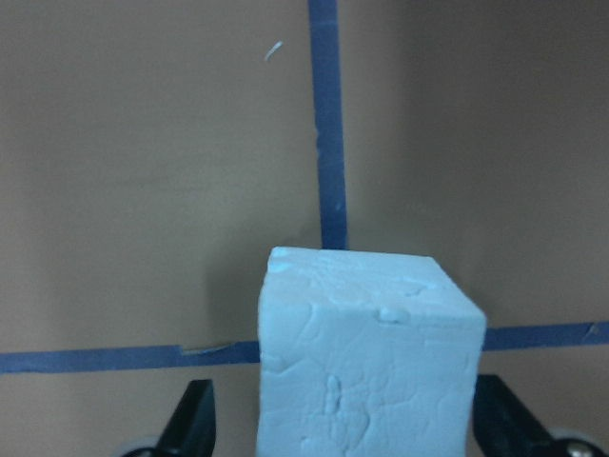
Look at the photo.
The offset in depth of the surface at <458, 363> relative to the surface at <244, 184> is -5cm.
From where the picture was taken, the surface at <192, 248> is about 17cm away.
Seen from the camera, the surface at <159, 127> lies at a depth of 16cm.
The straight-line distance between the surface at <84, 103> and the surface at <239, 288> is 9cm.
